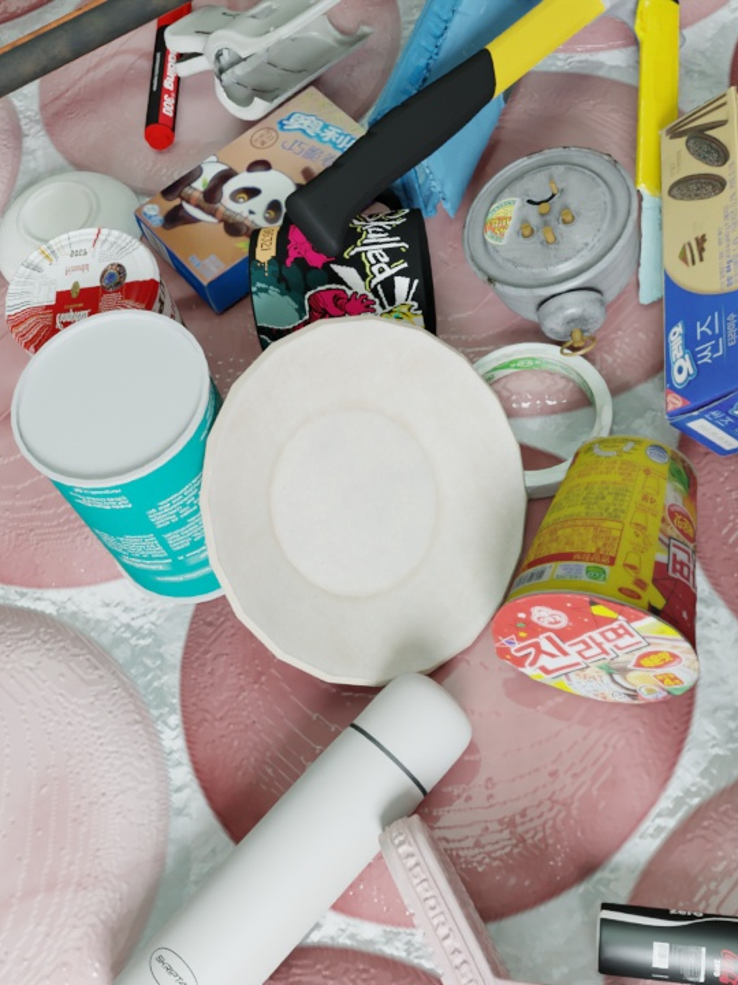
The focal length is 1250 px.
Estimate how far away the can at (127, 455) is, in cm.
66.8
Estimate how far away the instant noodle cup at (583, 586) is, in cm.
63.1
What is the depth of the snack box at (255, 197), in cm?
81.5
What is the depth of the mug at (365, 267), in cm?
74.8
